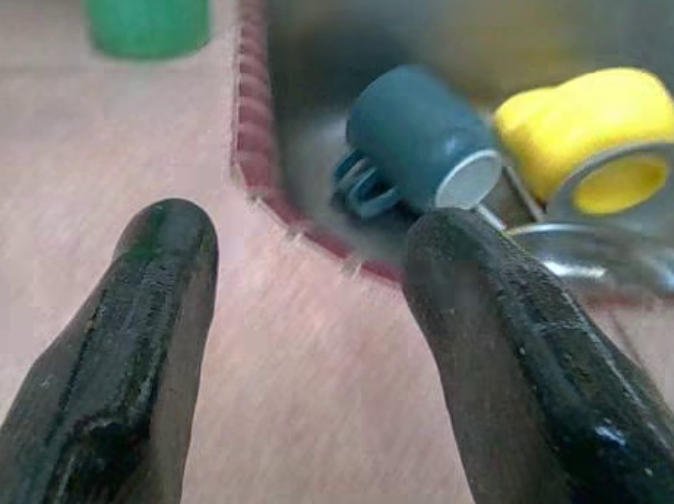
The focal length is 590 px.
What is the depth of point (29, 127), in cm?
22.3
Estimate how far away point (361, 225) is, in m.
0.421
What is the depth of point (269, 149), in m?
0.220
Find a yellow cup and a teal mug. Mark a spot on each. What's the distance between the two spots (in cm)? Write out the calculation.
Yellow cup: at (604, 110), depth ≈ 36.6 cm
Teal mug: at (424, 154), depth ≈ 39.0 cm
Difference across the image ≈ 11.0 cm
Depth difference = 39.0 − 36.6 = 2.4 cm
Straight-line distance = √(difference across the image² + depth difference²) = √(11.0² + 2.4²) = 11.3 cm
